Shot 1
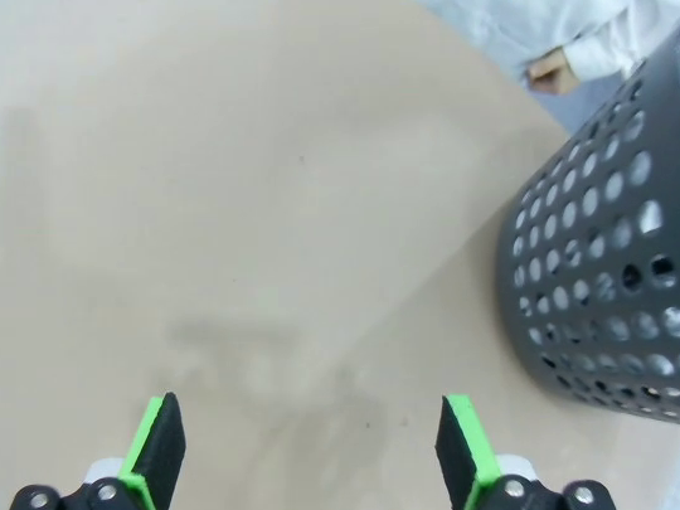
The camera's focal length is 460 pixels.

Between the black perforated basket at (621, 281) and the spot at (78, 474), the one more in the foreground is the black perforated basket at (621, 281).
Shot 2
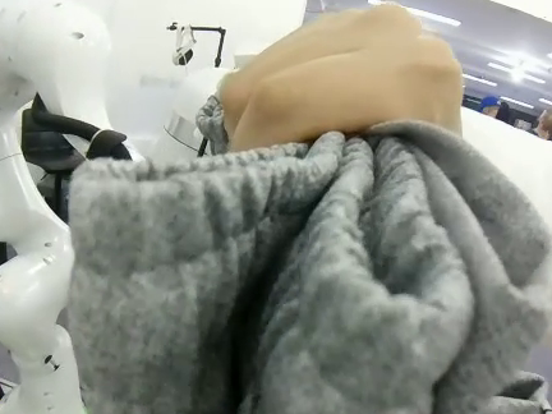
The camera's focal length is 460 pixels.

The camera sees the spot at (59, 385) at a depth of 26.0 inches.
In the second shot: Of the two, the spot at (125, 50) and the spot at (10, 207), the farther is the spot at (125, 50).
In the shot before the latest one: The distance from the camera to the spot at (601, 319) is 8.0 inches.
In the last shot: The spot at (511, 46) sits 188.9 inches from the camera.
